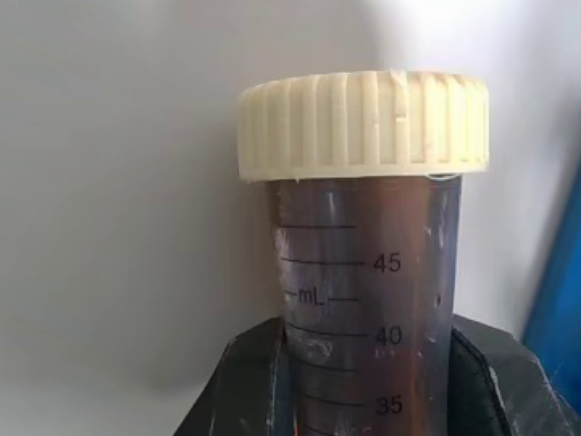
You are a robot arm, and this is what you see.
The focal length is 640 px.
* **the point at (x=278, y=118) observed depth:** 7.9 centimetres
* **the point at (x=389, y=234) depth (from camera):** 7.8 centimetres
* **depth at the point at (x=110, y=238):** 9.6 centimetres
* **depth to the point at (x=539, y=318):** 13.3 centimetres
